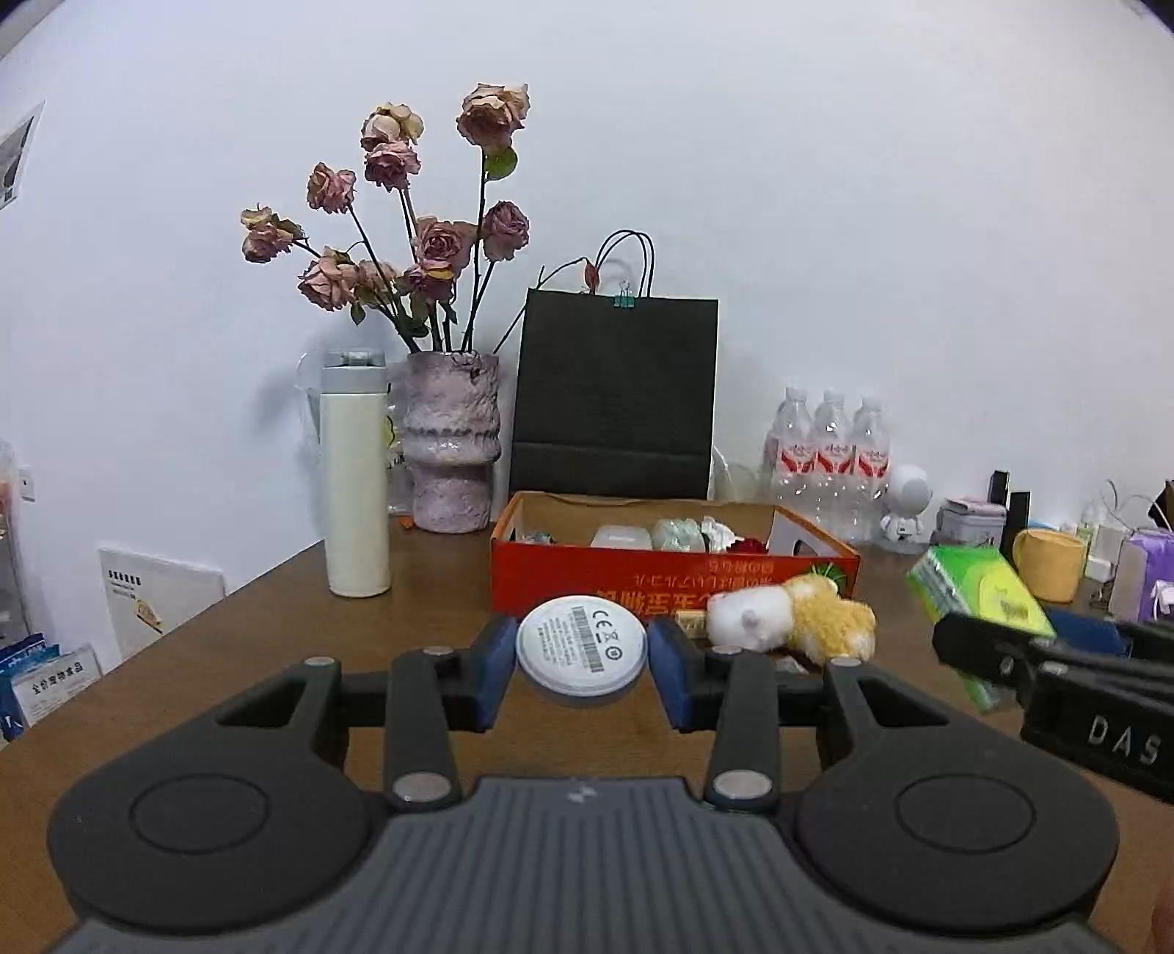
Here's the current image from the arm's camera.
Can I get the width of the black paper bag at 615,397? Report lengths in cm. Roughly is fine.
25 centimeters
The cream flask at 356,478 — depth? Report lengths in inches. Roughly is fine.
18 inches
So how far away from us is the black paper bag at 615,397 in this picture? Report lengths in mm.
682 millimeters
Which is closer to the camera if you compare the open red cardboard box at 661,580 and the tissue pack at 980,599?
the tissue pack
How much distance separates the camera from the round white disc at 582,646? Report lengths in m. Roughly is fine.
0.14 meters
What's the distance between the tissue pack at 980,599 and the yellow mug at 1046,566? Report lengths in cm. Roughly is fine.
58 centimeters
